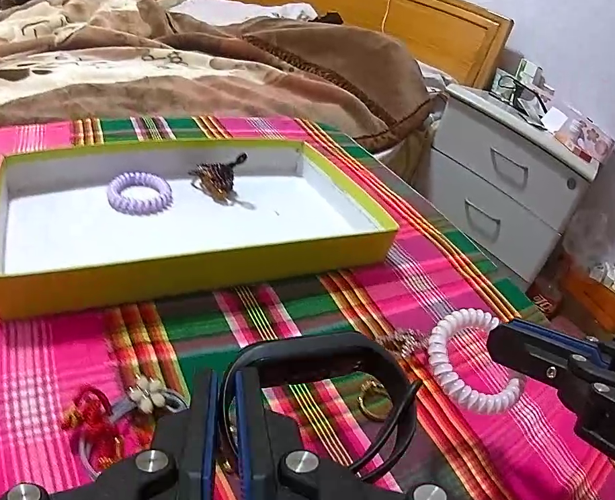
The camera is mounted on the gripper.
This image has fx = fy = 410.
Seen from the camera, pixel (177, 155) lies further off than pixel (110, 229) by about 7 cm.
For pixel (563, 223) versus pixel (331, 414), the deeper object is pixel (563, 223).
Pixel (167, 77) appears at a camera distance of 76 cm.
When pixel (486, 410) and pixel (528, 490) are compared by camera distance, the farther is pixel (528, 490).
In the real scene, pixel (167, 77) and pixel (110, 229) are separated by 61 cm, point to point.
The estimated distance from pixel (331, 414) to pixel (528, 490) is 14 cm.
